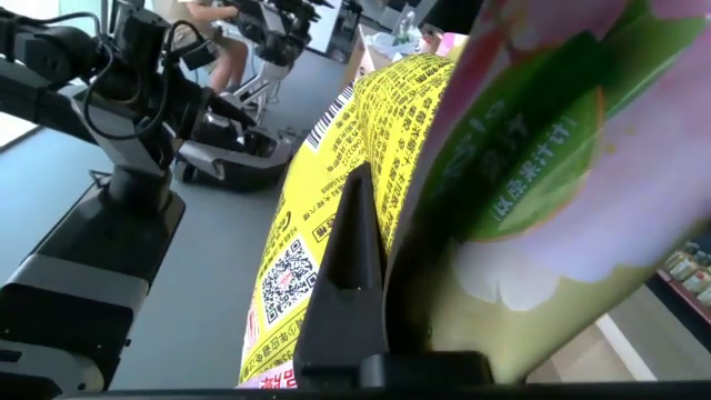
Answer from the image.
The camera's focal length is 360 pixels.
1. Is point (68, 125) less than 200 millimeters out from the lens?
no
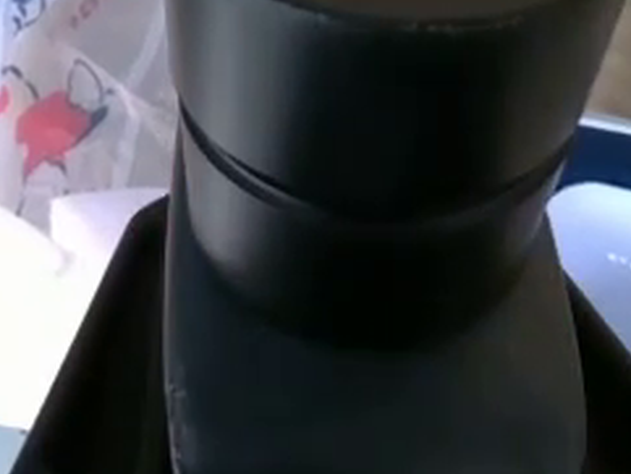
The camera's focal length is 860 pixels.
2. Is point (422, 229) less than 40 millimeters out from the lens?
no
